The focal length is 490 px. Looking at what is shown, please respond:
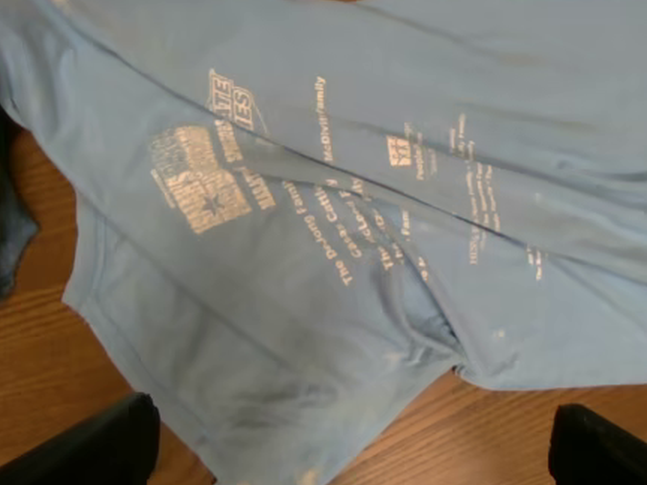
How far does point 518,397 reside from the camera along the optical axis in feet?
1.405

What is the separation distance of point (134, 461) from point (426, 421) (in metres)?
0.377

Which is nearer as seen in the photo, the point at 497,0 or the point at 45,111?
the point at 45,111

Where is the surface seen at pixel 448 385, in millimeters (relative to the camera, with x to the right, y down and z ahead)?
(111, 127, 424)

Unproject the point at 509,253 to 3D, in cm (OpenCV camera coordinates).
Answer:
(16.7, 1.0, 42.4)

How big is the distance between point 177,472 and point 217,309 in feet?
0.463

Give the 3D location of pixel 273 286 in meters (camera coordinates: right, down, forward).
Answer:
(-0.041, 0.037, 0.412)

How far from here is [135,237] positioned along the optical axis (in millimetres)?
404

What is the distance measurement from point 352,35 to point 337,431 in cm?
33.9

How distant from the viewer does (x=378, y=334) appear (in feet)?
1.372

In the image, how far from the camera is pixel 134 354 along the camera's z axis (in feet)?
1.332

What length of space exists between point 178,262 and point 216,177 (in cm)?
7.6

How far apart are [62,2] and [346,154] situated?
0.252m

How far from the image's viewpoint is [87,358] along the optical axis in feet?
1.325

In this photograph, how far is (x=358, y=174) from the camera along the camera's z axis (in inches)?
16.29

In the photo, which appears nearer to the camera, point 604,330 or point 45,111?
point 45,111

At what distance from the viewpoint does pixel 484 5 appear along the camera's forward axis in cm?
41.6

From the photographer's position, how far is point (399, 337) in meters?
0.420

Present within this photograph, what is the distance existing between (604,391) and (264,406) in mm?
312

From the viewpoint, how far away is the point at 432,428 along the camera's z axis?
424 mm
